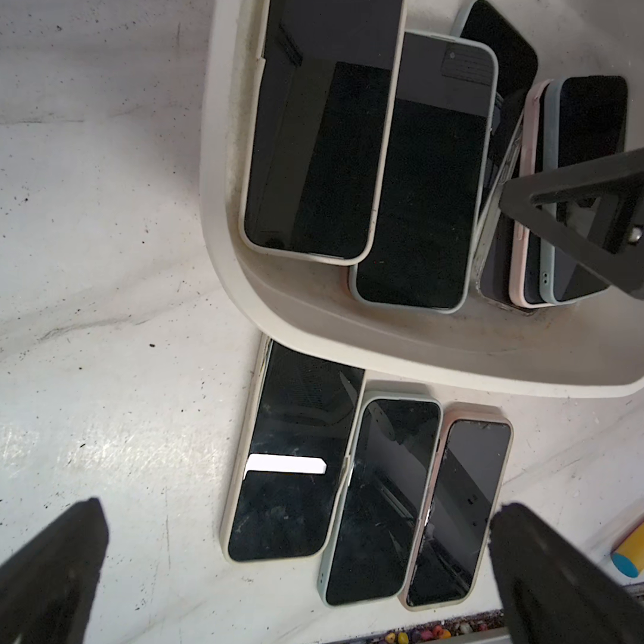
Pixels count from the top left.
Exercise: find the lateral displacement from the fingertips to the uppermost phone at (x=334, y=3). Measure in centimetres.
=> right by 1.6
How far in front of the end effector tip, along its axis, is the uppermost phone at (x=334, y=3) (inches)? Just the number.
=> 7.3
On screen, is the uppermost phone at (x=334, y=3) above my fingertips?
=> yes
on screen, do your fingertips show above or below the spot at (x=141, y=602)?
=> above
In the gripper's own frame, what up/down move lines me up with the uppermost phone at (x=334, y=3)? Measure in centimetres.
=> up by 12.1
